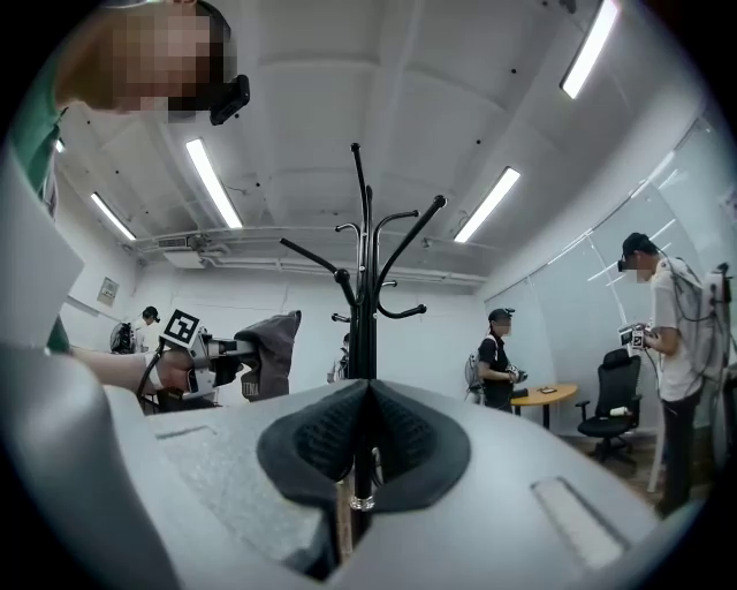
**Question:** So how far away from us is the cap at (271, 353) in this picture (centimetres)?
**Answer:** 33.0 cm.

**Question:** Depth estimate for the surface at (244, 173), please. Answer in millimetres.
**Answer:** 2018 mm.

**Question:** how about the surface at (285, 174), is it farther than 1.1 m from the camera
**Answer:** Yes.

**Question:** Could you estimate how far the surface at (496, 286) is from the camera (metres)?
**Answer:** 2.944 m.

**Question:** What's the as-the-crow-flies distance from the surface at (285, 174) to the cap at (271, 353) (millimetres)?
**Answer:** 2958 mm.

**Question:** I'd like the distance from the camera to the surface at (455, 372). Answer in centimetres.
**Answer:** 278.6 cm.

